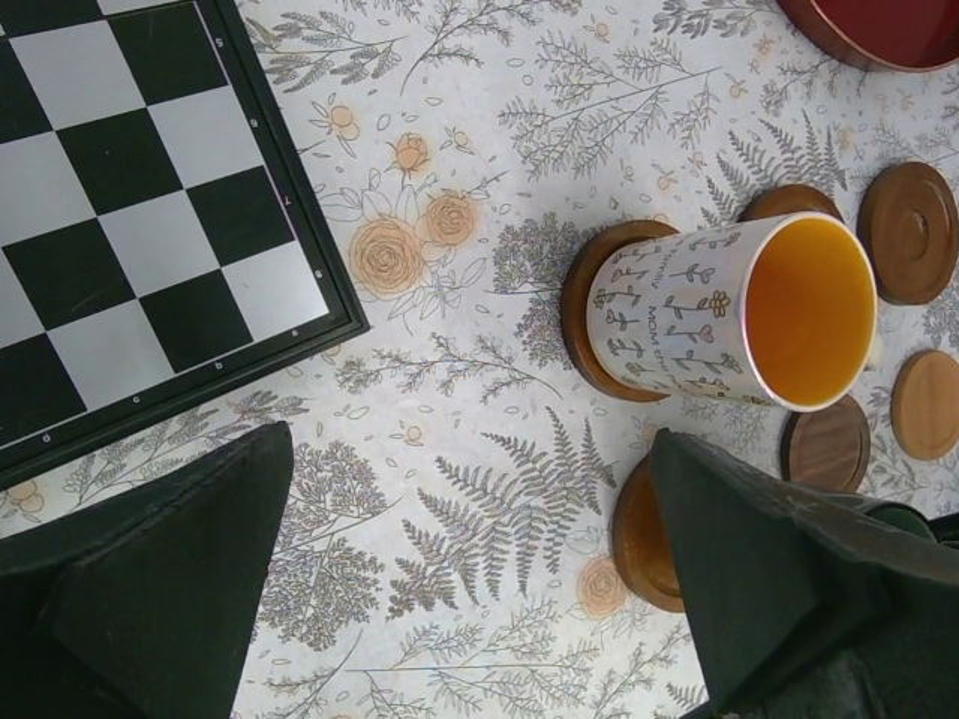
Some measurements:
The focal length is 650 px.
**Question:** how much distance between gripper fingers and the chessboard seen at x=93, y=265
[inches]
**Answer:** 7.8

